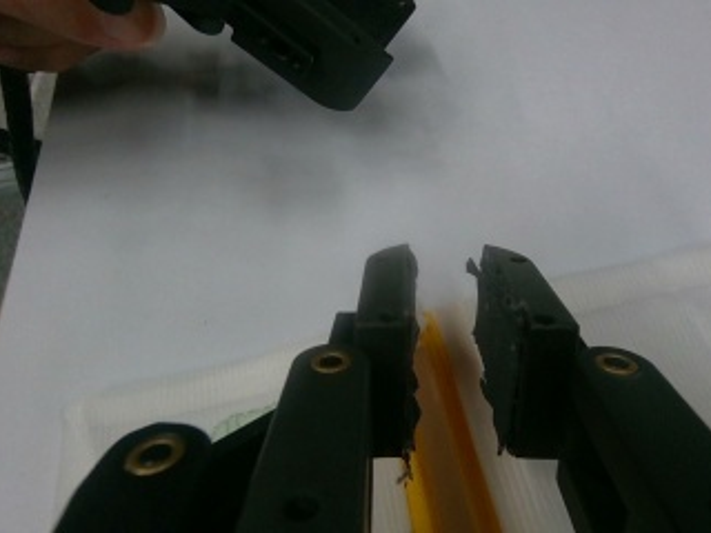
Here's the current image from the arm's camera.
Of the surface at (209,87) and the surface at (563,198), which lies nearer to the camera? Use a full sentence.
Comparing the surface at (209,87) with the surface at (563,198), the nearer to the camera is the surface at (563,198).
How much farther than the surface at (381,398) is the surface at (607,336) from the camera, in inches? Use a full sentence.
Relative to the surface at (381,398), the surface at (607,336) is further back by 2.0 inches.
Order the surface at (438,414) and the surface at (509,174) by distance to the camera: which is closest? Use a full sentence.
From the camera's viewpoint, the closer of the surface at (438,414) and the surface at (509,174) is the surface at (438,414).
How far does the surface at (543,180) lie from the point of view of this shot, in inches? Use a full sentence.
Looking through the camera, the surface at (543,180) is about 6.2 inches away.
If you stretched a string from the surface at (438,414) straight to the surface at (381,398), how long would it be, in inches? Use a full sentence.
The distance of the surface at (438,414) from the surface at (381,398) is about 1.3 inches.
